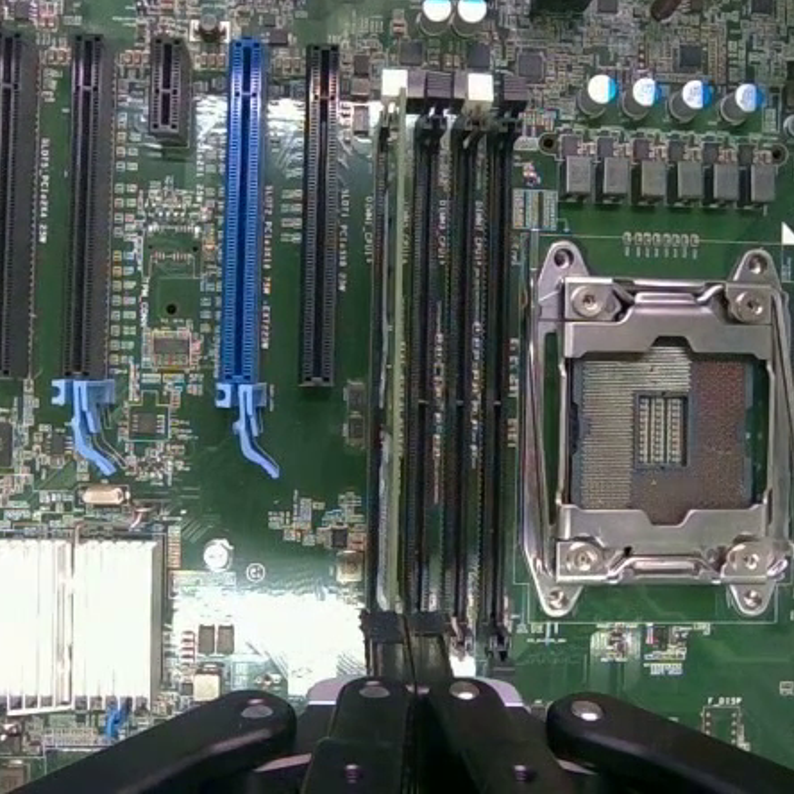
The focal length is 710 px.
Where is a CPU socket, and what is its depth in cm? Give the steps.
Pixel: (664, 449)
Opposite edges: (667, 279), (667, 583)
Apparent span = 583 − 279 = 304 px
Physical span ≈ 8.4 cm
Distance = focal length × physical span ÷ apparent span = 710 × 8.4 ÷ 304 = 19.6 cm
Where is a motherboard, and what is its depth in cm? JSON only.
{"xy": [465, 294], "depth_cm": 19.2}
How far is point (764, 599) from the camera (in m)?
0.197
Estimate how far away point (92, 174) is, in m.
0.187
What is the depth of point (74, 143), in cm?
18.6
